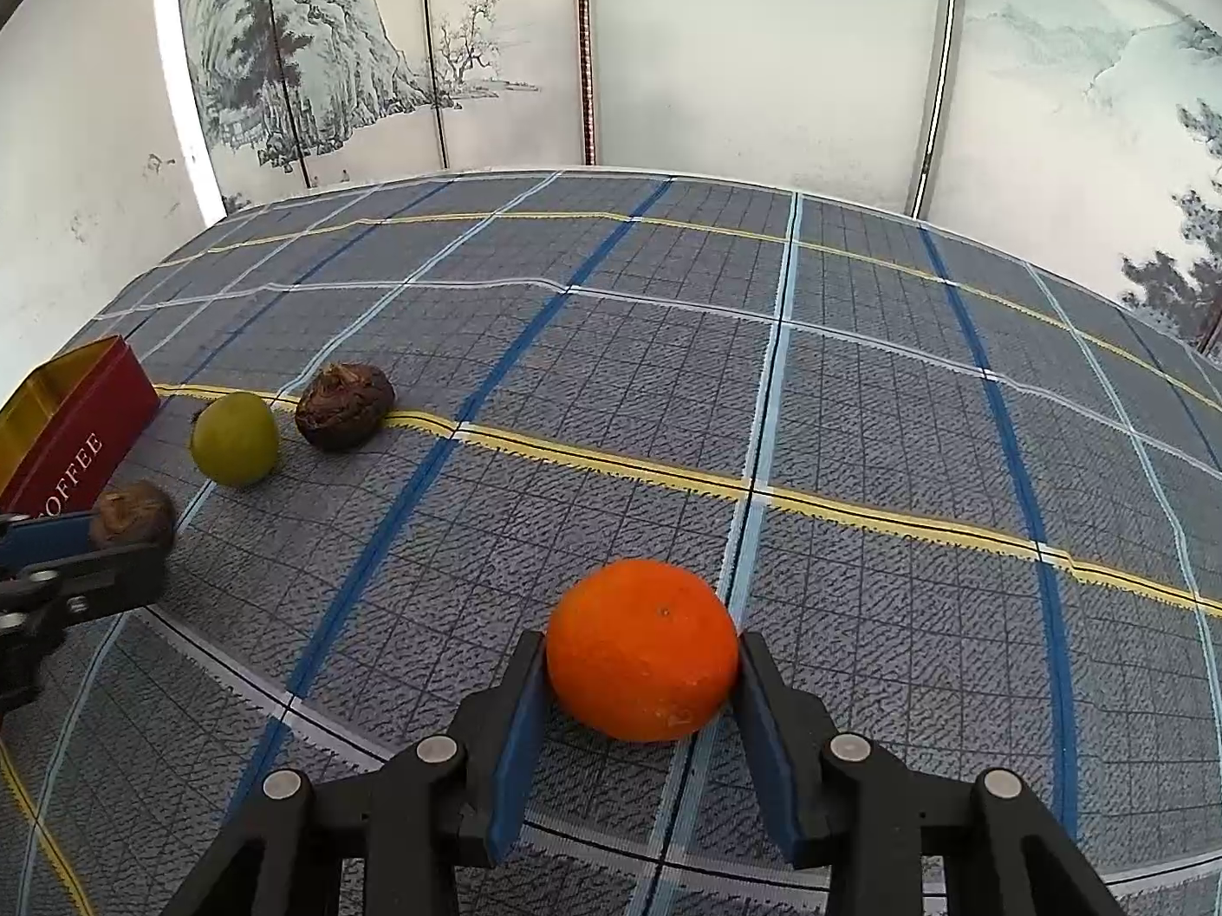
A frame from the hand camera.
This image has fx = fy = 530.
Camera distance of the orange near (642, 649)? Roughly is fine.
I'd say 10 cm.
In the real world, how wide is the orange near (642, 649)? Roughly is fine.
Just about 4 cm.
